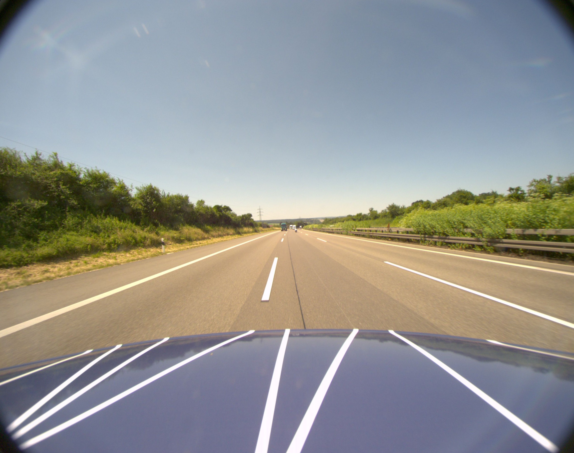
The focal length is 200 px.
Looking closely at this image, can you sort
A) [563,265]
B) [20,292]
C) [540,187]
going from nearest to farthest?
[20,292] → [563,265] → [540,187]

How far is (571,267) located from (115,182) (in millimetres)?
27427

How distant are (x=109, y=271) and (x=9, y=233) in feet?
22.0

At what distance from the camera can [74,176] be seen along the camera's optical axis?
15.2 metres

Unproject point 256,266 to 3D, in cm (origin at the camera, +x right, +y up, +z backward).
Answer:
(-136, -163, -872)

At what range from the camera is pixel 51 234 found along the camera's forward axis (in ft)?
38.7

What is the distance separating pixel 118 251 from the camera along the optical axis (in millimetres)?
13654

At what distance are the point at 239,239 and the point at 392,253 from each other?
2252 cm

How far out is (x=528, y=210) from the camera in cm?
825

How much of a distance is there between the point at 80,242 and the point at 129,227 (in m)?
4.98

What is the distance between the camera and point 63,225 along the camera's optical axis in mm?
13193

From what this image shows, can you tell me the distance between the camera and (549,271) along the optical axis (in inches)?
247

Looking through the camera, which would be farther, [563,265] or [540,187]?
[540,187]

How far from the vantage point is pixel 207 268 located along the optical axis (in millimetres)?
8682

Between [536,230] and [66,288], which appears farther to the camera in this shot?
[536,230]

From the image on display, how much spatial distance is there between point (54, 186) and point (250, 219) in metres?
57.8

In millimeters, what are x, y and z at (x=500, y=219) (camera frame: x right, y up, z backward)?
(8932, 378, -8495)

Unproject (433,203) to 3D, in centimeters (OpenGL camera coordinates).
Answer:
(3445, 602, -4767)

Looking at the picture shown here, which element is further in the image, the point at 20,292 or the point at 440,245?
the point at 440,245

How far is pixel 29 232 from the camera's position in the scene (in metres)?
10.6

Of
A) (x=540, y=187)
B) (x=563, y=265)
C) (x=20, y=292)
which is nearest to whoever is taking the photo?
(x=20, y=292)

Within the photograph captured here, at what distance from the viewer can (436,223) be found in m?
11.9

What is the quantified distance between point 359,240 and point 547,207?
13.9 meters
